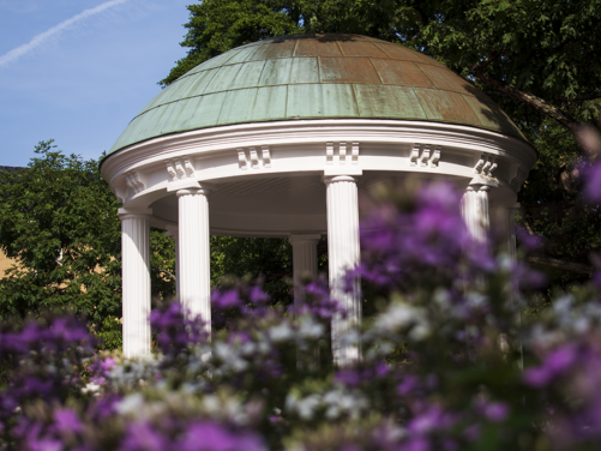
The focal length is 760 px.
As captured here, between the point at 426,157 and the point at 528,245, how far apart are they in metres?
9.70

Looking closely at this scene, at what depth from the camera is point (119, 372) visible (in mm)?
8039

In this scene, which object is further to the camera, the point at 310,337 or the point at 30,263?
the point at 30,263

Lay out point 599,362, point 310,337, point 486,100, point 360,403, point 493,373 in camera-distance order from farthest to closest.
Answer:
1. point 486,100
2. point 310,337
3. point 360,403
4. point 493,373
5. point 599,362

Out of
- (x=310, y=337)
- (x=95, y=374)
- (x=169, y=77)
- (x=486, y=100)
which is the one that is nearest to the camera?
(x=310, y=337)

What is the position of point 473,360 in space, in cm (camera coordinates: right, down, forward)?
(162, 127, 711)

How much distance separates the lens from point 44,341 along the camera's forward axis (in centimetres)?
800

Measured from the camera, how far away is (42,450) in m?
5.22

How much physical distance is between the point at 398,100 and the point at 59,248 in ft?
73.0

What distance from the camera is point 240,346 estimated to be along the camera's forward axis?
6366 mm

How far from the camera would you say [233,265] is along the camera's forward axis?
35559 millimetres

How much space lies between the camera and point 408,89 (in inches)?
652

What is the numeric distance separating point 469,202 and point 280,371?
11133mm

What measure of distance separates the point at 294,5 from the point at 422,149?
963 inches

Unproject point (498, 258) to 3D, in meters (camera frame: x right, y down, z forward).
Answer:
(1.37, 0.23, 5.26)

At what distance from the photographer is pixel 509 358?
559cm

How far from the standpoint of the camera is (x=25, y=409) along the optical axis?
24.0ft

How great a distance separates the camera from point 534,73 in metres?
21.0

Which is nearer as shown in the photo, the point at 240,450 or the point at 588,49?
the point at 240,450

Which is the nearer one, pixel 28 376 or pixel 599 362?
pixel 599 362

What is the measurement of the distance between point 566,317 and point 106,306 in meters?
29.1

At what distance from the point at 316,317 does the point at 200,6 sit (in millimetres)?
36876

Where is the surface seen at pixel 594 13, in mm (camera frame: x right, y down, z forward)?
(6960, -5015, 17893)
